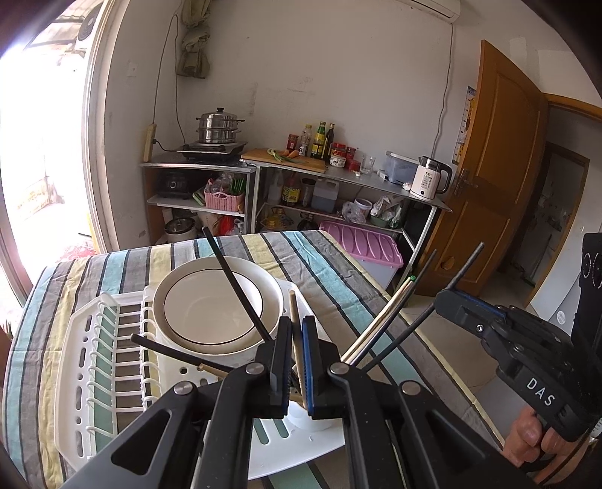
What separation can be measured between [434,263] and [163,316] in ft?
5.347

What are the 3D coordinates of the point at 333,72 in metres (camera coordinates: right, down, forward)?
(0.231, -1.233, 1.106)

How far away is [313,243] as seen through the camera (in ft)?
1.766

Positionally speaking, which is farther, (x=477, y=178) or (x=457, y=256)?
(x=457, y=256)

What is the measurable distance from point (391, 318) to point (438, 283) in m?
1.628

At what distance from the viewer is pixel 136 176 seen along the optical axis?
3.428 feet

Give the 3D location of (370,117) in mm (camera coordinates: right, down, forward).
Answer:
(473, -957, 1253)

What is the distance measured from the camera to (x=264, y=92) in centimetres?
121.3

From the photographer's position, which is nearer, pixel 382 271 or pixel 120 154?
pixel 120 154

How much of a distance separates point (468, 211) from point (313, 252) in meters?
1.297

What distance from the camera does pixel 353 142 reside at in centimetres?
135.9

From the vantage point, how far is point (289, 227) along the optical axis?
162.8 centimetres

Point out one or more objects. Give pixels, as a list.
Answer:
- drying rack [75,361]

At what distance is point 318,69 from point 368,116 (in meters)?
0.465

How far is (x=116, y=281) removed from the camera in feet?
1.059

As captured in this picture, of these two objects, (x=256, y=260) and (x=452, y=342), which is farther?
(x=452, y=342)

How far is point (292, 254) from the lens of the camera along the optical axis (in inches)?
19.20

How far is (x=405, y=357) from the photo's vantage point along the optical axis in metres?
0.313
